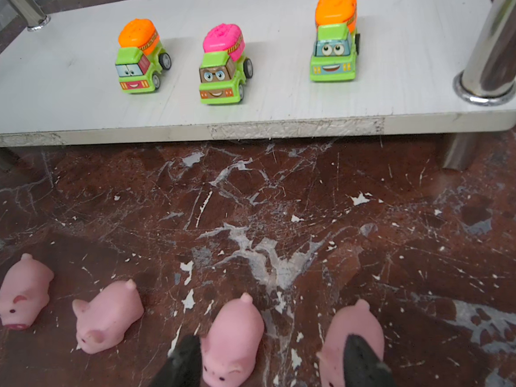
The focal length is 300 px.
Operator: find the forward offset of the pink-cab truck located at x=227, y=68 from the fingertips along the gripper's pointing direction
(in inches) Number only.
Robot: 5.7
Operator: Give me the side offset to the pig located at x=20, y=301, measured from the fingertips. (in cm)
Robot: 17.8 left
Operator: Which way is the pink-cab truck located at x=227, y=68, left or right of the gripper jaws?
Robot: left
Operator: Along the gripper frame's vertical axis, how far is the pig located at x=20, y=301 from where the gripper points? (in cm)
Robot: 8.7 down
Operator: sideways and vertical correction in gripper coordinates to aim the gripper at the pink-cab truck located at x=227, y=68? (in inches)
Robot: 0.9 left and 2.3 up
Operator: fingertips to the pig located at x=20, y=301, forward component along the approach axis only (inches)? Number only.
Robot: 3.8
